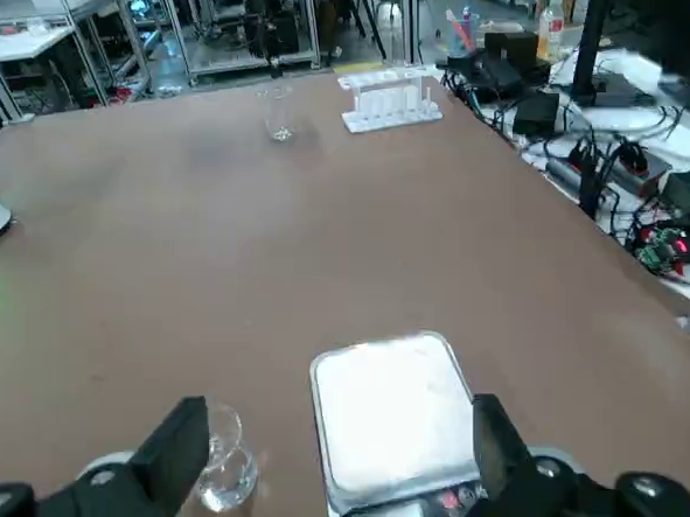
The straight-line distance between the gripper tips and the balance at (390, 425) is 26.4 centimetres.
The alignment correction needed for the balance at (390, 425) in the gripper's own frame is 2.6 centimetres right and 13.6 centimetres down.
